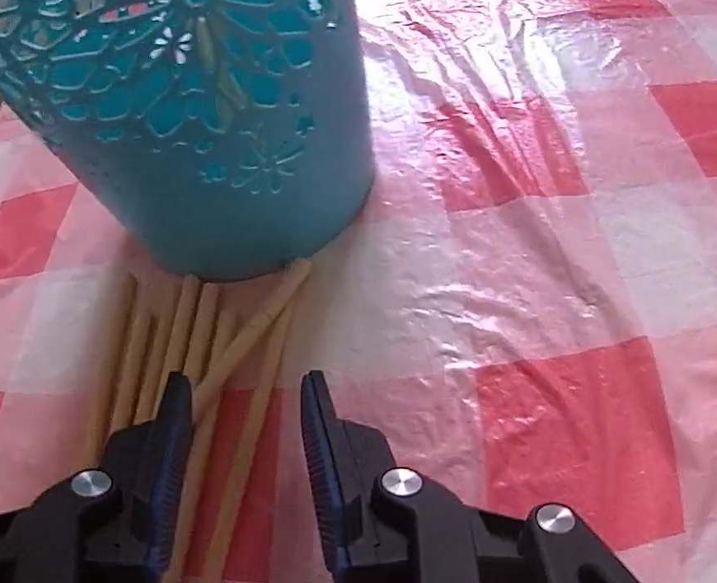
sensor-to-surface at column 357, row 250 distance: 169 millimeters
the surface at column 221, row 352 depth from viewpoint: 155 millimeters
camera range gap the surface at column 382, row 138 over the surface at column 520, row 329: 53 millimeters
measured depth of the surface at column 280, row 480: 130 millimeters
